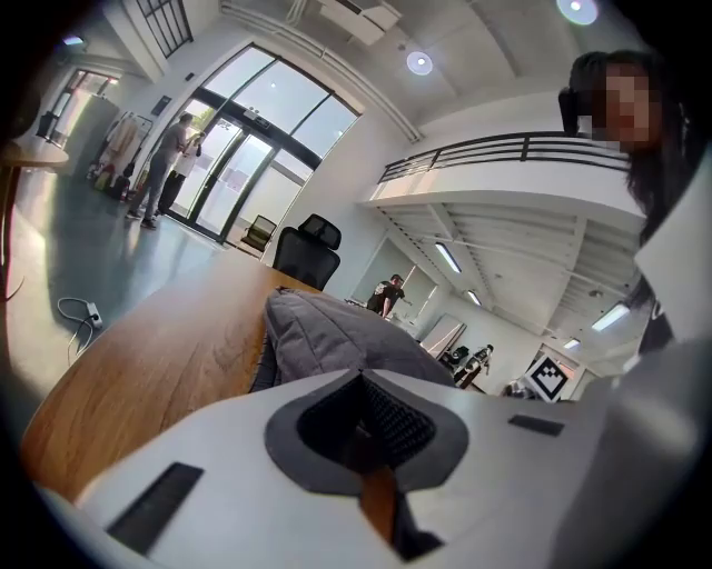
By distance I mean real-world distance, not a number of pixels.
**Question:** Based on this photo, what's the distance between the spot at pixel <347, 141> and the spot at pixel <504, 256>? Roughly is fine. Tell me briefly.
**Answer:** I get 4.1 m.

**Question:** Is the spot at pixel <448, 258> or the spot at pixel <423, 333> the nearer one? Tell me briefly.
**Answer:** Going with the spot at pixel <448, 258>.

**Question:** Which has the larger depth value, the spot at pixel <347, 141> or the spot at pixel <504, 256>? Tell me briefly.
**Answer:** The spot at pixel <347, 141> is further away.

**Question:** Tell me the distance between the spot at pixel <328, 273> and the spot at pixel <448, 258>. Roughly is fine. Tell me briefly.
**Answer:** The distance is about 2.9 m.

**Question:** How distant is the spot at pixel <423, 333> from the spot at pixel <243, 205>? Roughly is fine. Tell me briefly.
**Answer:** Estimated: 6.4 m.

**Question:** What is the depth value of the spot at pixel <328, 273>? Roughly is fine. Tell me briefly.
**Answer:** Estimated at 1.4 m.

